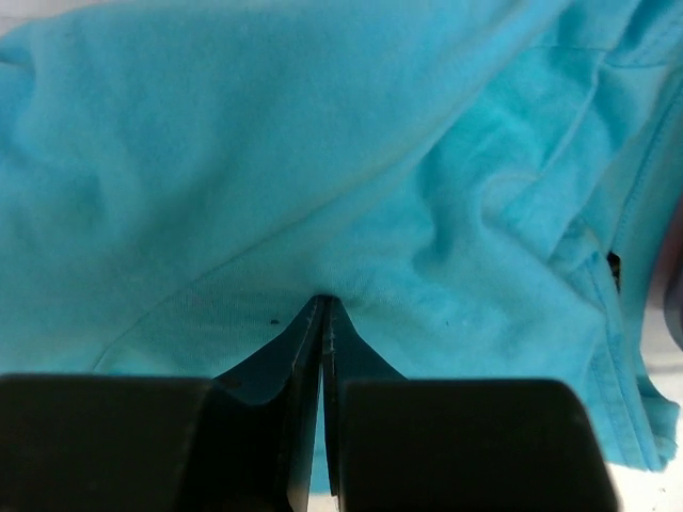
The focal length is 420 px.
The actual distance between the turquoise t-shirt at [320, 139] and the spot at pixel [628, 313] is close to 15.3 centimeters.
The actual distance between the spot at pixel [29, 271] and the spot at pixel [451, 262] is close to 13.1 centimeters.
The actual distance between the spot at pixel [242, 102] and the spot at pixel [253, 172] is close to 1.9 centimeters.
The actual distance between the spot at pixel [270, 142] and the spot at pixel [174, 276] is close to 5.2 centimeters.
